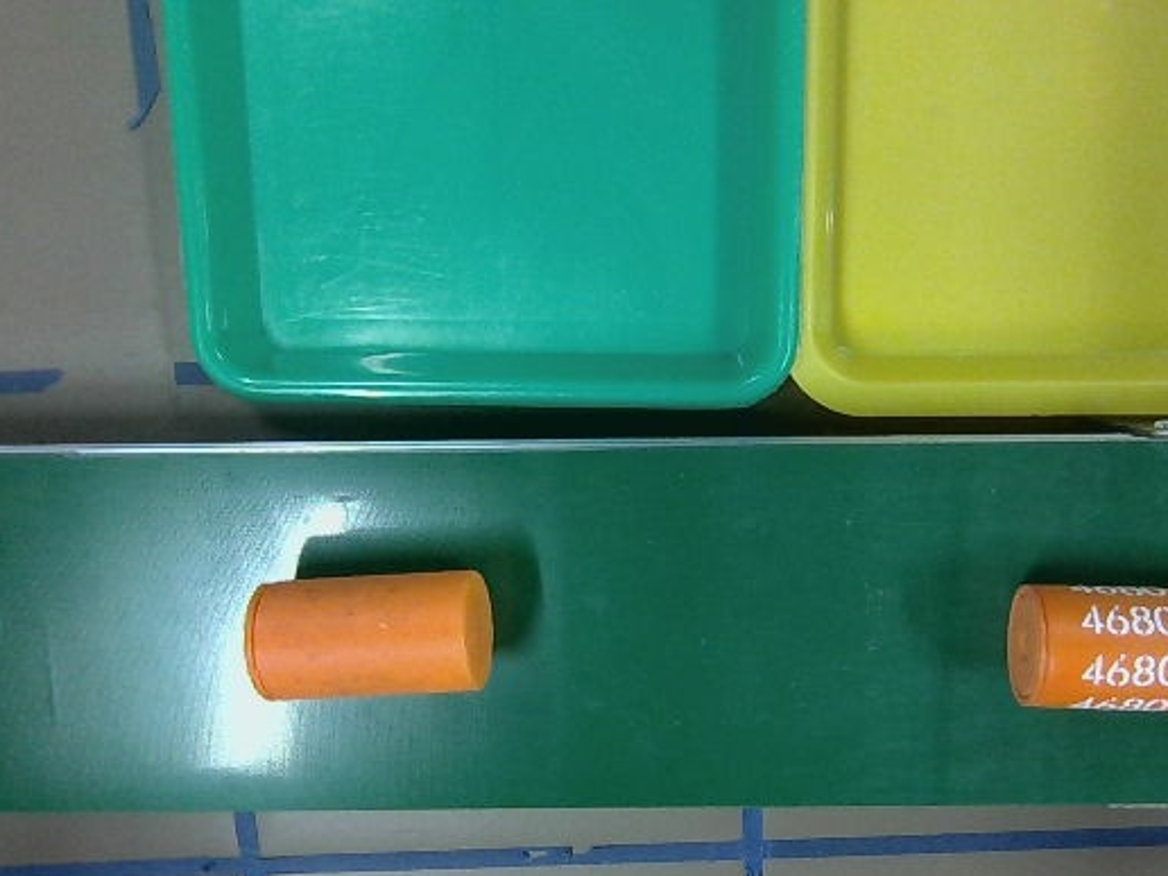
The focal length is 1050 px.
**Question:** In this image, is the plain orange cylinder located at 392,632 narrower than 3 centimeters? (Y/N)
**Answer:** N

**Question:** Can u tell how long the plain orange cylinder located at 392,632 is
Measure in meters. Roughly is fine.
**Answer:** 0.09 meters

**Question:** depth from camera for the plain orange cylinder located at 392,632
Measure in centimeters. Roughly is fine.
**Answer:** 39 centimeters

